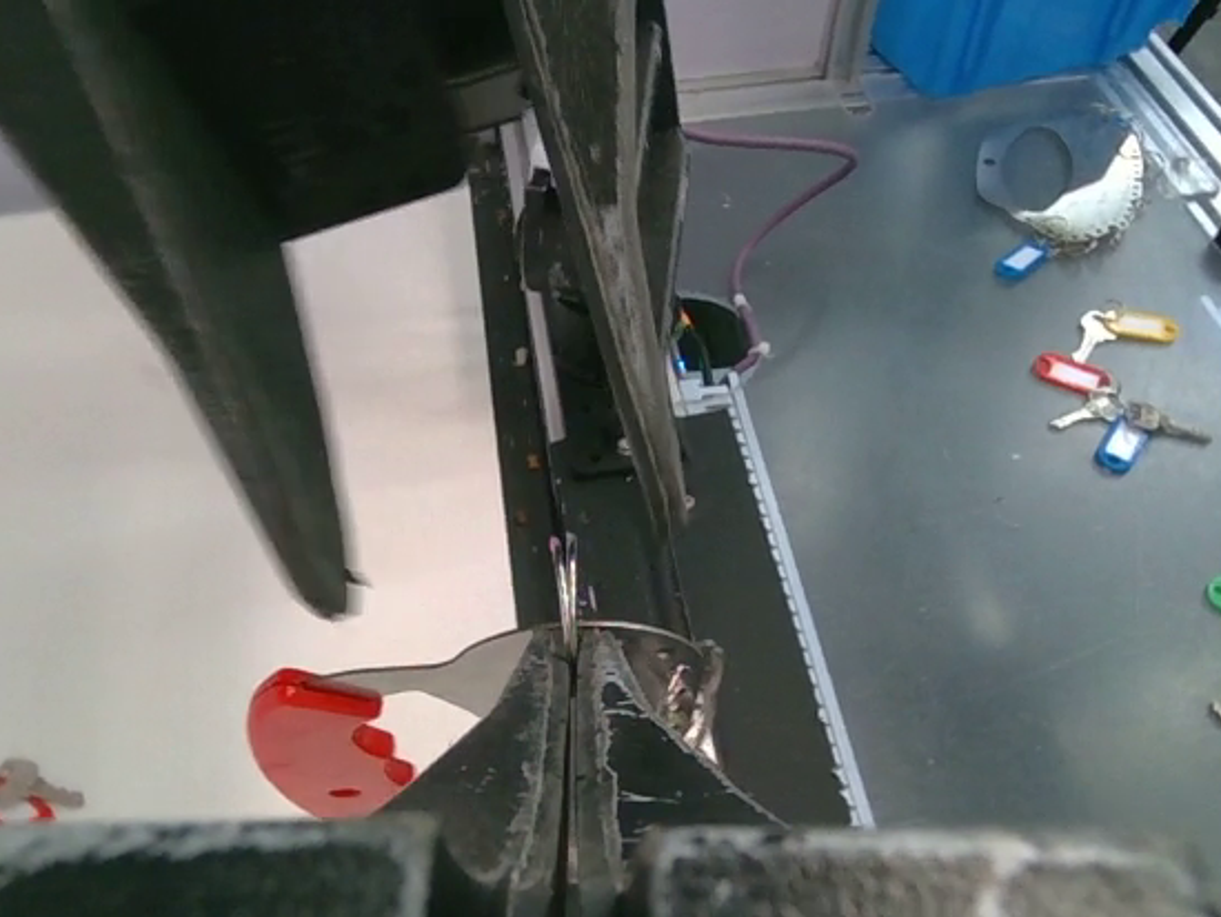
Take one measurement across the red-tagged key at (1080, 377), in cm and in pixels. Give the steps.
Real span ≈ 4.6 cm
Edges: (1035, 362), (1107, 386)
Apparent span = √((1107 − 1035)² + (386 − 362)²) = 76 px
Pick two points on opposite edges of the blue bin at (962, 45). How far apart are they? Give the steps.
Real span ≈ 22.6 cm
Edges: (873, 47), (1137, 47)
Apparent span = 1137 − 873 = 264 px
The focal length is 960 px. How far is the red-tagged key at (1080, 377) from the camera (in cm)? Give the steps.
Depth = focal length × real span ÷ apparent span = 960 × 4.6 ÷ 76 = 58.1 cm
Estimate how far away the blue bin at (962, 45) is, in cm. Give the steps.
Depth = focal length × real span ÷ apparent span = 960 × 22.6 ÷ 264 = 82.2 cm
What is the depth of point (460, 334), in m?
0.674
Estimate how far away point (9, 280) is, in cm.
72.1
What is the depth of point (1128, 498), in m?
0.570
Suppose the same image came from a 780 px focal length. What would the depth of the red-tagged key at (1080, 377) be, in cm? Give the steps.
Depth = focal length × real span ÷ apparent span = 780 × 4.6 ÷ 76 = 47.2 cm
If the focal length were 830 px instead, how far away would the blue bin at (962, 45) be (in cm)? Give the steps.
Depth = focal length × real span ÷ apparent span = 830 × 22.6 ÷ 264 = 71.1 cm
